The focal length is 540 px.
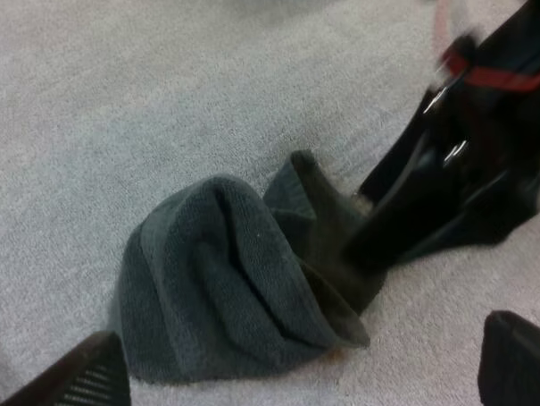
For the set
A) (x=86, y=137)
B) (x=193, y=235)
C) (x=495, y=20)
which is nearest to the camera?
(x=193, y=235)

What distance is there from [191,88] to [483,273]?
0.28 meters

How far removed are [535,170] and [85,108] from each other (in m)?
0.35

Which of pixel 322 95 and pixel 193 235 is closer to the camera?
pixel 193 235

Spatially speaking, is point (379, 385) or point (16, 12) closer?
point (379, 385)

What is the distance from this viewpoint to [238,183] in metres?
0.32

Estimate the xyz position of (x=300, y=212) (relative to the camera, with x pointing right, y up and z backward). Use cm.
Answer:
(2.2, -0.7, -39.9)

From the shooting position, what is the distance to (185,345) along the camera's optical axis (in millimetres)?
320

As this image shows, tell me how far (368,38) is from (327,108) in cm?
10.2

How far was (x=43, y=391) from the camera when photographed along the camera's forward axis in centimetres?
7.4

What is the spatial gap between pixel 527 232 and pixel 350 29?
0.825 feet

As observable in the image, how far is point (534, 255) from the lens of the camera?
16.88 inches

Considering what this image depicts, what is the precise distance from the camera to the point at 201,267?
32.4 cm

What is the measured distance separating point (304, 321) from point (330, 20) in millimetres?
331

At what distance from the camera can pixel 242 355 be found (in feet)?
1.11

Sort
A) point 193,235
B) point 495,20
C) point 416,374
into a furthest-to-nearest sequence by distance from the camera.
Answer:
point 495,20 > point 416,374 > point 193,235

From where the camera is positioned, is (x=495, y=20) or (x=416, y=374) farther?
(x=495, y=20)

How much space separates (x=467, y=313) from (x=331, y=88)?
8.86 inches

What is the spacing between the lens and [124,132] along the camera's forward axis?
0.44 metres

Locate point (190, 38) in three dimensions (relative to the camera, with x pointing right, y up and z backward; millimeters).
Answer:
(-72, 149, -503)

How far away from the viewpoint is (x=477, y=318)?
1.302 feet

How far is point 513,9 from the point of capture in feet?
1.90

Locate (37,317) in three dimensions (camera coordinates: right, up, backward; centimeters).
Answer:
(-15.3, -7.5, -36.0)
